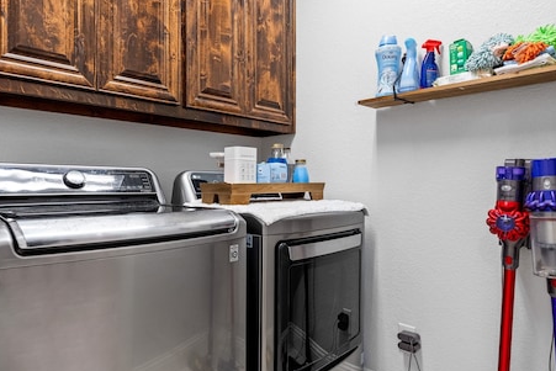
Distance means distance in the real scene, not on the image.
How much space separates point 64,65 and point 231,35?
82 centimetres

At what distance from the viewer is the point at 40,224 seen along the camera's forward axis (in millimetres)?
888

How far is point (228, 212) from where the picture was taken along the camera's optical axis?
130cm

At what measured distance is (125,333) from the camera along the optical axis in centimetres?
100

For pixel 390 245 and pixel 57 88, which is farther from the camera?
pixel 390 245

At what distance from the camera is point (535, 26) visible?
56.6 inches

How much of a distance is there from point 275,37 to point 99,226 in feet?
5.06

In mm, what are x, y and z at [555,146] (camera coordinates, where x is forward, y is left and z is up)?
(1410, -1014, 146)

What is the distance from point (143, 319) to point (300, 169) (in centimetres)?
113

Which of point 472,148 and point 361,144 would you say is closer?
point 472,148

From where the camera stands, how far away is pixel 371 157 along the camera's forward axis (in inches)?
75.5

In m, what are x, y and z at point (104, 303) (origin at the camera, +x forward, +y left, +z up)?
(0.96, 0.45, -0.31)

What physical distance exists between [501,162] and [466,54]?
458 millimetres

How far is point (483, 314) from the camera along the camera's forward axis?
5.19ft

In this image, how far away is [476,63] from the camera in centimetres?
148

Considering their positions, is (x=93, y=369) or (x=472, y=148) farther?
(x=472, y=148)

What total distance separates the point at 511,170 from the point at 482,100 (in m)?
0.39

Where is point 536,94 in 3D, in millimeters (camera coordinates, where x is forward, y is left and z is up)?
(1451, -978, 347)

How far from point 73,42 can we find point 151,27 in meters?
0.33

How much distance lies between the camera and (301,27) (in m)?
2.21

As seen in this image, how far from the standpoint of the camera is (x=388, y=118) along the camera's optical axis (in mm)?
1856

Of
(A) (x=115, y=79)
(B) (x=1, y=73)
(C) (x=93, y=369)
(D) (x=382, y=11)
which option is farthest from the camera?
(D) (x=382, y=11)

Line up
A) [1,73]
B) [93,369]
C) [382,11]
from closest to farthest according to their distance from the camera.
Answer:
1. [93,369]
2. [1,73]
3. [382,11]
